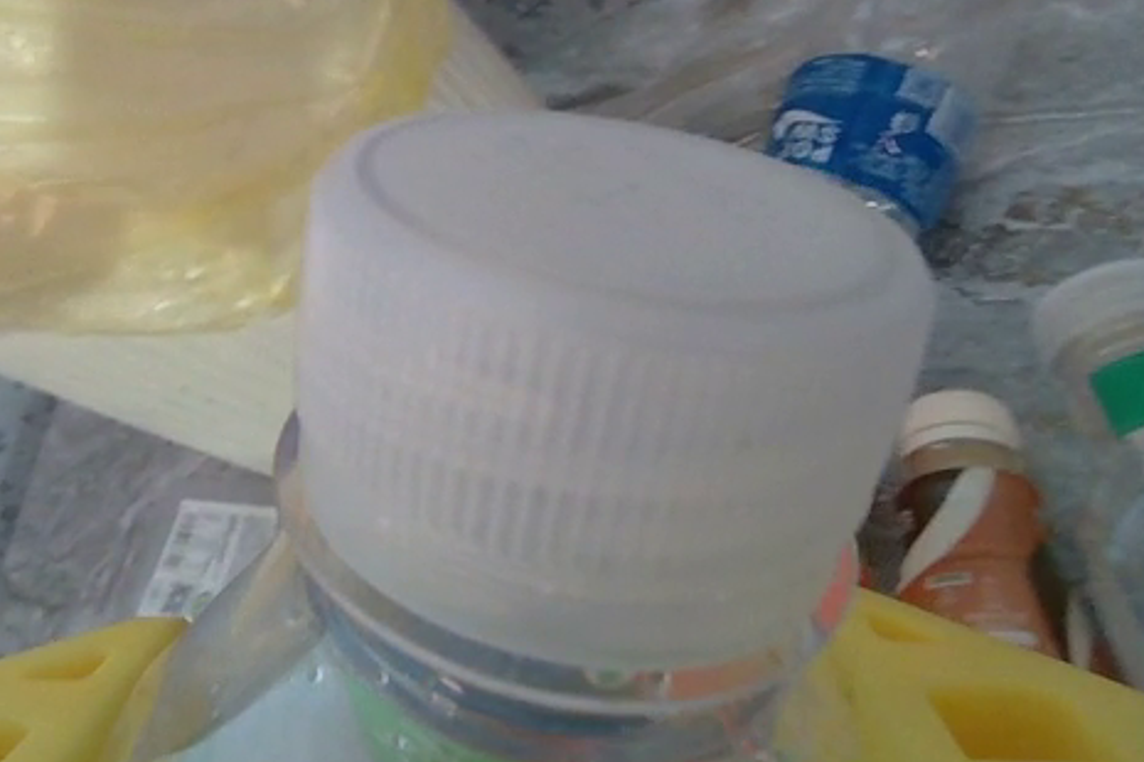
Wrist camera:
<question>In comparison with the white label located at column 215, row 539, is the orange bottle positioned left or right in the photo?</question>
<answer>Right</answer>
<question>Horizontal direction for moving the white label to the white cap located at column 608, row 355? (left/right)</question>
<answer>Right</answer>
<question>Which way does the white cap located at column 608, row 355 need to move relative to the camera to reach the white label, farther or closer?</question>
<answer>Farther</answer>
